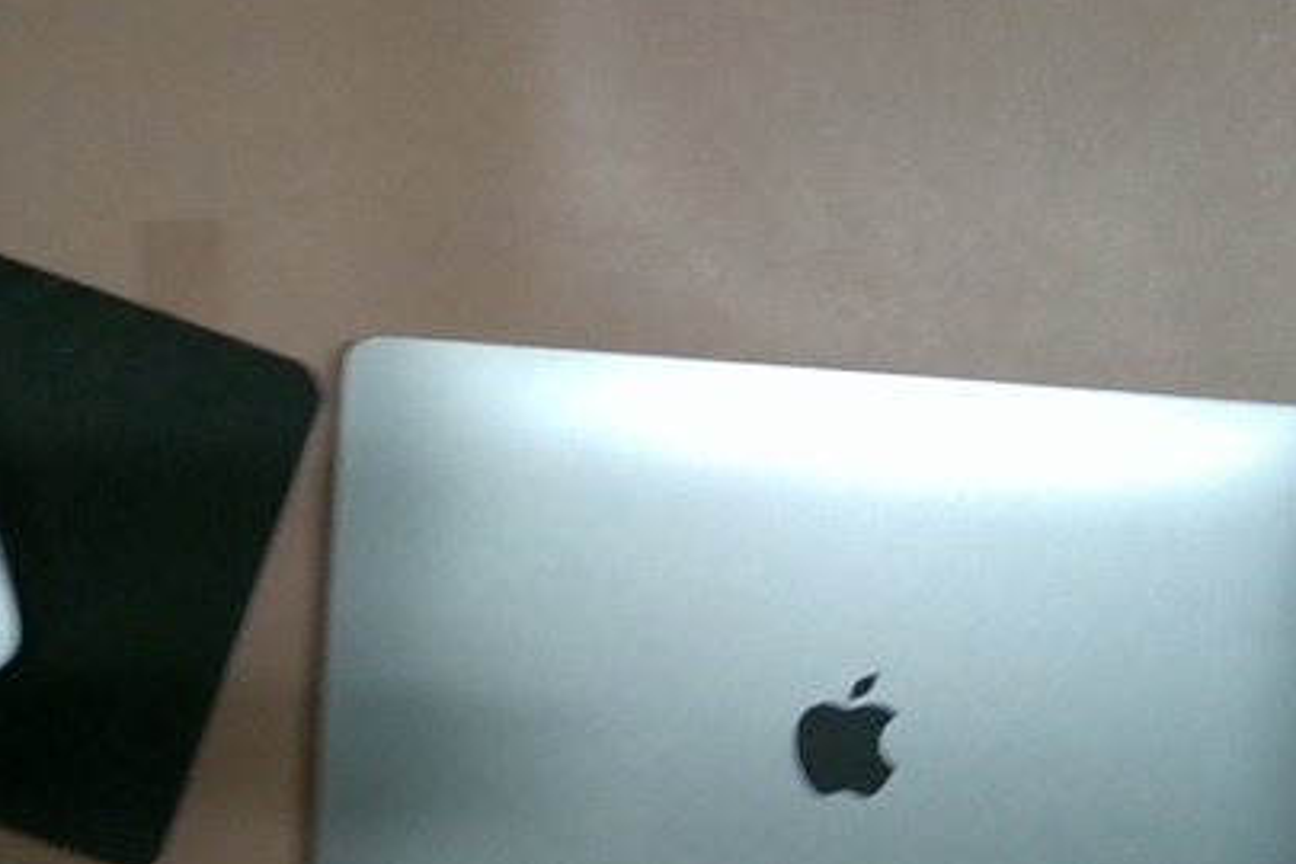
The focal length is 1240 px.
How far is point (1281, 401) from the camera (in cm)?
36.7
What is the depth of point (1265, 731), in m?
0.370
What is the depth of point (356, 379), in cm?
35.5
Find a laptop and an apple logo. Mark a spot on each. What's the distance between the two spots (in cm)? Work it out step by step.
Laptop: pixel (708, 641), depth: about 36.4 cm
Apple logo: pixel (843, 756), depth: about 36.7 cm
Gap across the image: about 5.4 cm
Depth gap = 36.7 - 36.4 = 0.3 cm
Distance = sqrt(gap across the image^2 + depth gap^2) = sqrt(5.4^2 + 0.3^2) = 5.4 cm
